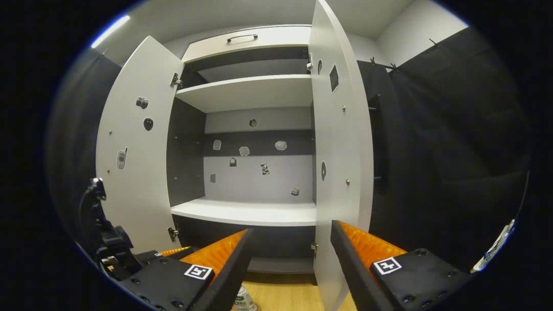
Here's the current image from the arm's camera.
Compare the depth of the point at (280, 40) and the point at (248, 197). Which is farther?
The point at (248, 197).
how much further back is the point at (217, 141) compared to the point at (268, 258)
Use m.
0.190 m.
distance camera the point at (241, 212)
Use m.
0.500 m.
